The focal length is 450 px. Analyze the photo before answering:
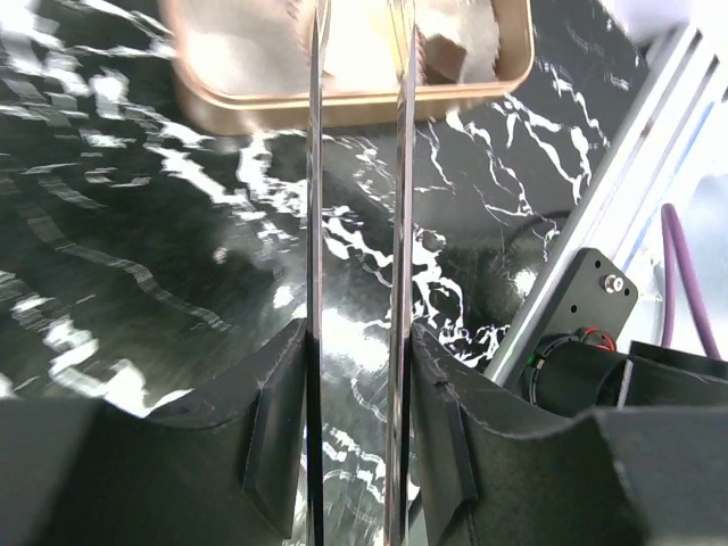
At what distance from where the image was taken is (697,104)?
37.8 centimetres

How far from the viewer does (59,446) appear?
0.033 metres

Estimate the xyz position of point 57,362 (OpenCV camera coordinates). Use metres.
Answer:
(-0.156, 0.043, 0.221)

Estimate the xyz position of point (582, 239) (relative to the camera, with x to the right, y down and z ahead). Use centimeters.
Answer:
(16.8, -2.9, 34.2)

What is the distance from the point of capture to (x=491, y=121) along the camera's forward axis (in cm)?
30.5

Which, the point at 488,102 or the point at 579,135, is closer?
the point at 488,102

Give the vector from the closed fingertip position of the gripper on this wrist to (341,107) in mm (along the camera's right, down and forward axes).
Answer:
(-10, -103, 70)

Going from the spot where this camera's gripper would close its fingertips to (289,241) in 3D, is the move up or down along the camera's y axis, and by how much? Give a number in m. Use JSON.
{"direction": "up", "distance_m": 0.040}

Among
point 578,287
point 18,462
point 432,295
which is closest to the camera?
point 18,462

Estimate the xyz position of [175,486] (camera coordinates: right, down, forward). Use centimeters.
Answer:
(-2.2, 2.4, 5.1)

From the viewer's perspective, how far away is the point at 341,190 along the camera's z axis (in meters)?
0.269

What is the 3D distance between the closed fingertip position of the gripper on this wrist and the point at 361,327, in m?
0.132

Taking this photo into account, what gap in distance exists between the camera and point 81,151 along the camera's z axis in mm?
219

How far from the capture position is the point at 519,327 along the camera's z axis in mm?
324

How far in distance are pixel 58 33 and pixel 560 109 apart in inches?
12.32

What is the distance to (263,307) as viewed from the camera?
0.257 metres

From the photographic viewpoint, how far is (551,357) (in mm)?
311

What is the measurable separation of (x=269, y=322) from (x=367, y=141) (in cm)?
12.5

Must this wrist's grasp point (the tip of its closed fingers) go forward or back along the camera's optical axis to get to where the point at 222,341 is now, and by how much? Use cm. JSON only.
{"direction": "forward", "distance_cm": 10.1}

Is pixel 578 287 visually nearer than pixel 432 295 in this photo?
No

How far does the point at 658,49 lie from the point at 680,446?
0.459 meters

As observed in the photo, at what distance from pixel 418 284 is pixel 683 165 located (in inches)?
10.63

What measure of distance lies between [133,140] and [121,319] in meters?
0.093

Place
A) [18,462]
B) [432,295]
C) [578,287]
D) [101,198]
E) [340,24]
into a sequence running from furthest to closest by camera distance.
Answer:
1. [578,287]
2. [432,295]
3. [340,24]
4. [101,198]
5. [18,462]

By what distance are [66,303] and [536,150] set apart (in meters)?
0.310

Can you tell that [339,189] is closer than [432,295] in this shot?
Yes

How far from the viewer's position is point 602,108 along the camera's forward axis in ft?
1.115
